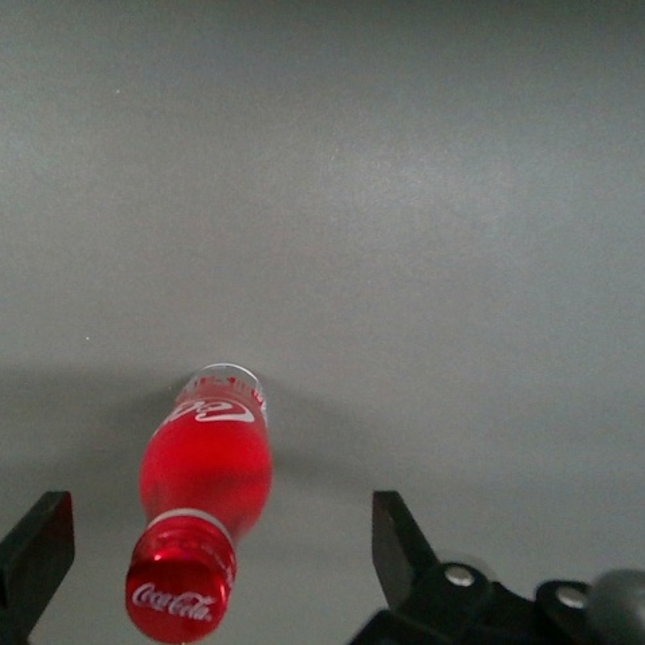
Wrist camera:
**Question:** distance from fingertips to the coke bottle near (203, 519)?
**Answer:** 2.1 cm

